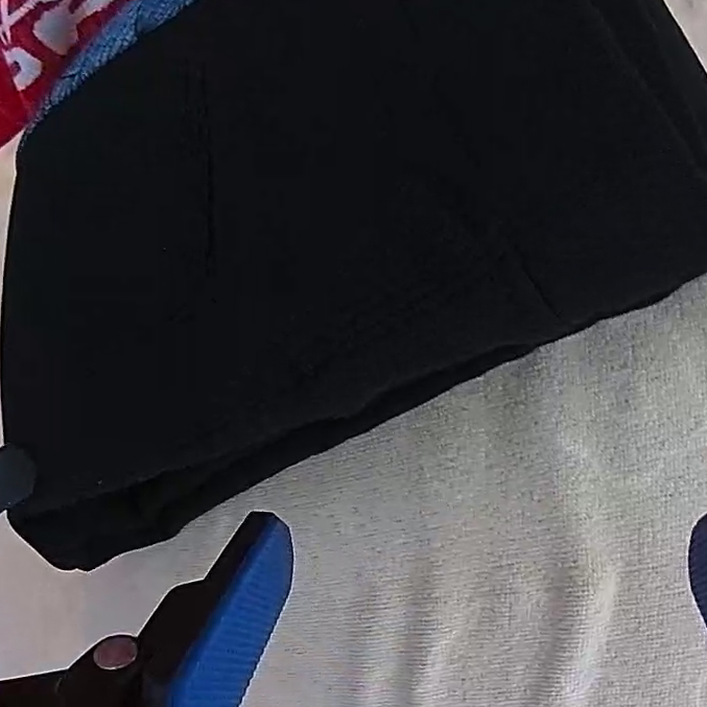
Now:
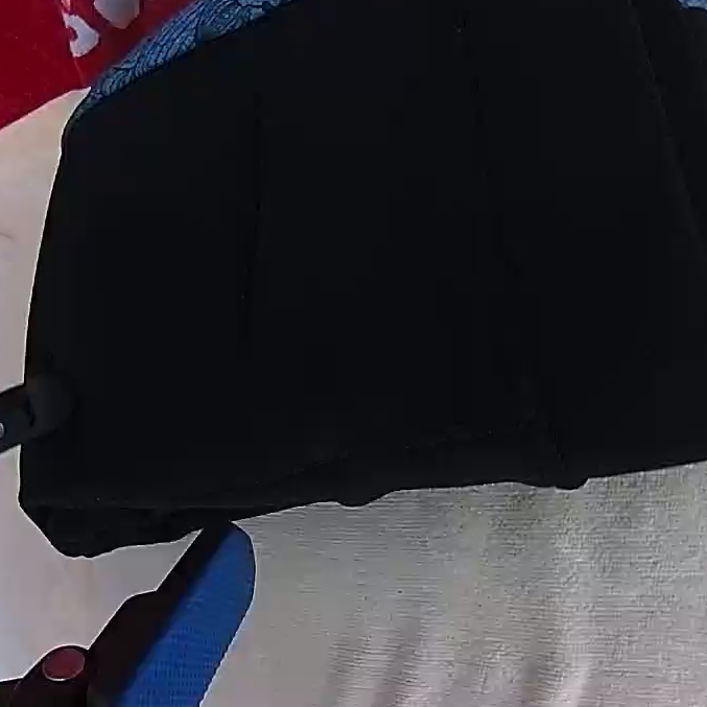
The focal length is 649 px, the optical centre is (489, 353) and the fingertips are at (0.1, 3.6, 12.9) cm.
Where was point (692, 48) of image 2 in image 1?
out of view
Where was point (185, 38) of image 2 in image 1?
[125, 34]
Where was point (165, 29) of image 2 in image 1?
[105, 31]
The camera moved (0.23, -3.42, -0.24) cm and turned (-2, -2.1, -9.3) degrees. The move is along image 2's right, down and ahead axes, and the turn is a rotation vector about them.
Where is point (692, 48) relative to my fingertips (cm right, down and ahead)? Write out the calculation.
Match in image 1: out of view, so can't triangulate
Depth ≈ 14.8 cm
Right of the camera ≈ 5.3 cm
Down from the camera ≈ -7.9 cm
From the fingertips = (right, down, depth) − fingertips = (5.3, -7.9, 14.8) − (0.1, 3.6, 12.9) = (5.2, -11.5, 1.9) cm
Is that point where the fingertips would close? no
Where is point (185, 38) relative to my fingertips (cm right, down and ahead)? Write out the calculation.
Match in image 1: (125, 34)
Lens distortion: too large to triangulate
Depth ≈ 20.9 cm
Right of the camera ≈ -11.8 cm
Down from the camera ≈ -12.2 cm
From the fingertips = (right, down, depth) − fingertips = (-11.8, -12.2, 20.9) − (0.1, 3.6, 12.9) = (-11.9, -15.8, 8.0) cm
Is that point where the fingertips would close? no
